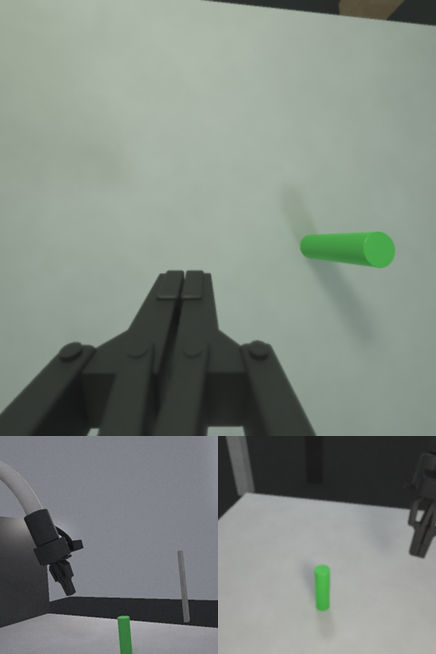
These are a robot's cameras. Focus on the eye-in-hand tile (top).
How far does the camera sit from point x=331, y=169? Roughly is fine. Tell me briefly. Point x=331, y=169 has a depth from the camera of 27 cm.
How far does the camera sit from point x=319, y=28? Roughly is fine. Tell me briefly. Point x=319, y=28 has a depth from the camera of 29 cm.
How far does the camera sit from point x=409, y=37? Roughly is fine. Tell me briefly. Point x=409, y=37 has a depth from the camera of 31 cm.
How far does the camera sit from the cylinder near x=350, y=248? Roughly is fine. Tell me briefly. The cylinder near x=350, y=248 has a depth from the camera of 18 cm.
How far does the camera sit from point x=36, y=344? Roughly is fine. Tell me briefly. Point x=36, y=344 has a depth from the camera of 21 cm.
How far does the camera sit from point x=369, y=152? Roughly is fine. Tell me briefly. Point x=369, y=152 has a depth from the camera of 28 cm.
